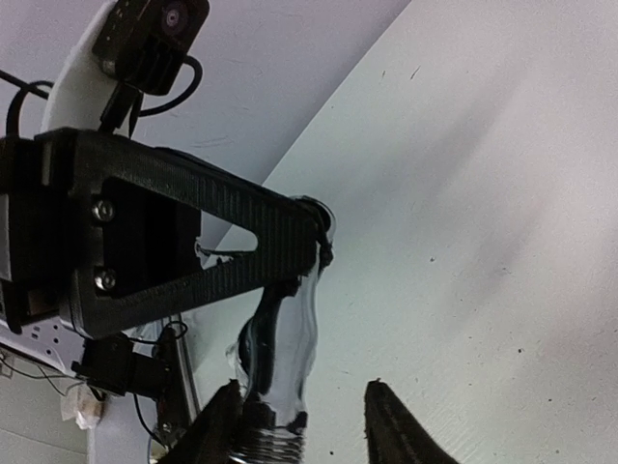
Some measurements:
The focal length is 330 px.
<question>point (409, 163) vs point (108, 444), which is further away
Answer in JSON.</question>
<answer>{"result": "point (108, 444)"}</answer>
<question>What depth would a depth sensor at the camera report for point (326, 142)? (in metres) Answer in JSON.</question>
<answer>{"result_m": 0.457}</answer>
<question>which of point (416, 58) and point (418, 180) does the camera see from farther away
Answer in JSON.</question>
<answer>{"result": "point (416, 58)"}</answer>
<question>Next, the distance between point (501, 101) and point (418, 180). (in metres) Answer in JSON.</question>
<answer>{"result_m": 0.117}</answer>
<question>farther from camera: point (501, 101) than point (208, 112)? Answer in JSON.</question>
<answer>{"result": false}</answer>
